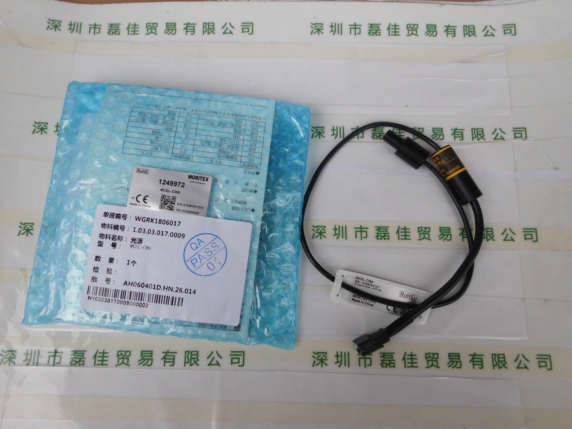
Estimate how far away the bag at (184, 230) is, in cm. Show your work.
Edges: (44, 206), (299, 230)
True span ≈ 15.7 cm
Apparent span = √((299 − 44)² + (230 − 206)²) = 256 px
Focal length ≈ 430 px
Distance = focal length × true span ÷ apparent span = 430 × 15.7 ÷ 256 = 26.4 cm
